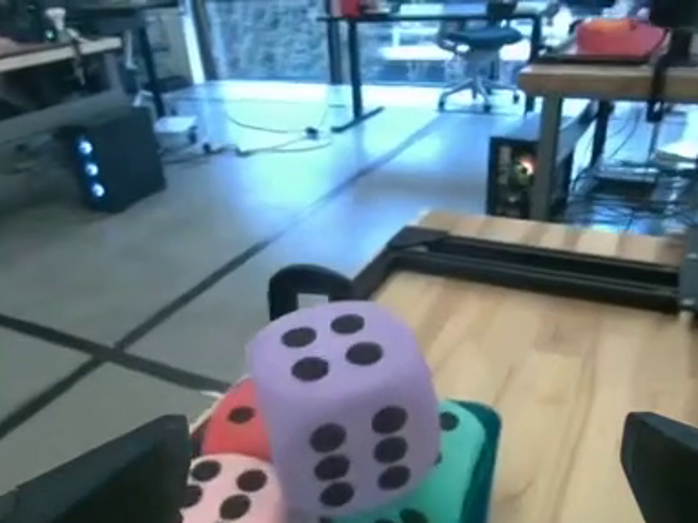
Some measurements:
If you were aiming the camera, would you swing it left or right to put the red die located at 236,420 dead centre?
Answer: Left.
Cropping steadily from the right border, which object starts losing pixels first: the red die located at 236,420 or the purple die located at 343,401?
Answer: The purple die.
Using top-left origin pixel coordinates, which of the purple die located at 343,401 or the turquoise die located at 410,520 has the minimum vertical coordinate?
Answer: The purple die.
